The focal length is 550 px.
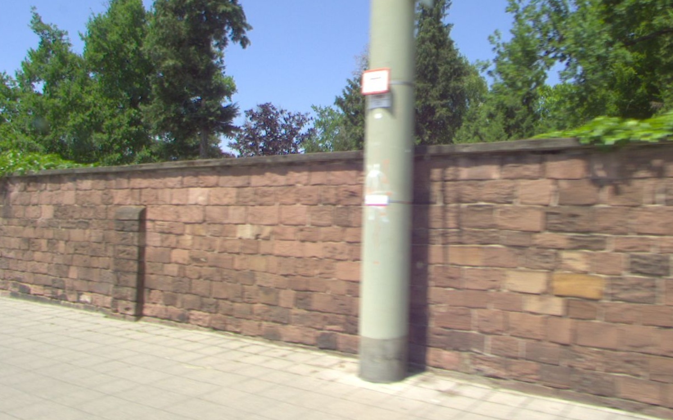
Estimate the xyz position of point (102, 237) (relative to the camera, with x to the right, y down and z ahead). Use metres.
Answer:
(-3.25, 0.36, 8.00)

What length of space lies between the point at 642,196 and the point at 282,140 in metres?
56.8

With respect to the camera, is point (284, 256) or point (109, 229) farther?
point (109, 229)

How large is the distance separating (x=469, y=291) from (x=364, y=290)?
96cm

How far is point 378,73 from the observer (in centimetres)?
458

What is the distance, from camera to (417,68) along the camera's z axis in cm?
471

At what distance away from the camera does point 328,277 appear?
556cm

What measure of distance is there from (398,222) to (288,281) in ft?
5.81

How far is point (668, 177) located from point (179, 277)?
5.51 m

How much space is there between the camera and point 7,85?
1561 inches

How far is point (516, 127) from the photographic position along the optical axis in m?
20.2

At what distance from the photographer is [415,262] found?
16.3 feet

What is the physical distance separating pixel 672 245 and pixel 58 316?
23.8 ft

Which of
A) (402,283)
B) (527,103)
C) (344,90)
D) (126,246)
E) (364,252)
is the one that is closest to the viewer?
(402,283)

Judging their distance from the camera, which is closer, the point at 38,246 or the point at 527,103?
the point at 38,246

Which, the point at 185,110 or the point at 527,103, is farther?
the point at 527,103

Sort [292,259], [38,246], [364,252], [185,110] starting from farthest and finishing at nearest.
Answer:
[185,110], [38,246], [292,259], [364,252]

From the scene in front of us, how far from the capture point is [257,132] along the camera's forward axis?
63.3 meters

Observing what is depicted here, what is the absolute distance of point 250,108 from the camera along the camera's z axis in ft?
199

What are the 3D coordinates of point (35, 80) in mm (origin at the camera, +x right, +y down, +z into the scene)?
(-20351, -8474, 39299)

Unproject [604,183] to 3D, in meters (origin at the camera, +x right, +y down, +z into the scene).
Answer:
(2.03, -0.19, 4.01)

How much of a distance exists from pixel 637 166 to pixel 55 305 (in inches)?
315

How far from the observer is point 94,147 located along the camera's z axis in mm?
39164
